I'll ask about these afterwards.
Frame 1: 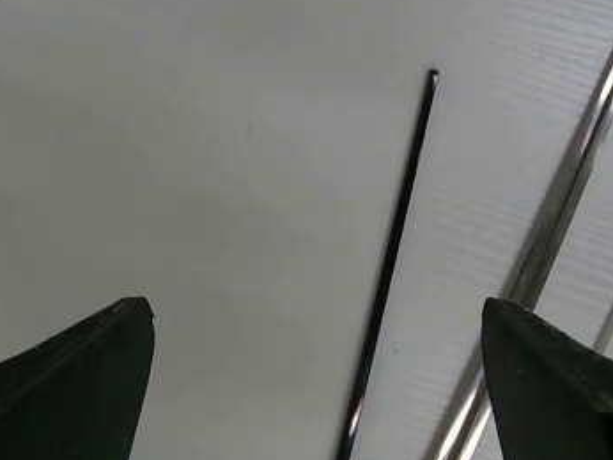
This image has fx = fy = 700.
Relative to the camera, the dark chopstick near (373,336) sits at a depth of 10.4 inches.
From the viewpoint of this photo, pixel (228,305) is 10.6 inches away.
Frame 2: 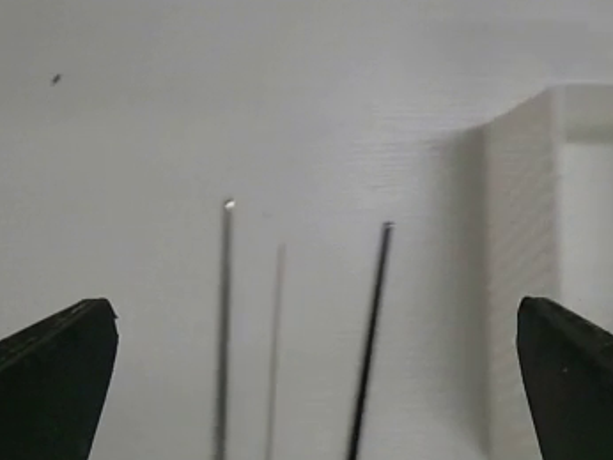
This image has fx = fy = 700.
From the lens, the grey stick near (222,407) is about 15.0 inches away.
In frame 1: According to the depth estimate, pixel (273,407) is 10.8 inches from the camera.
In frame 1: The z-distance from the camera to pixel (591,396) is 3.4 inches.
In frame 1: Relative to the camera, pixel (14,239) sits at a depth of 10.7 inches.
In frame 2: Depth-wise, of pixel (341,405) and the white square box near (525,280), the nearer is the white square box near (525,280).
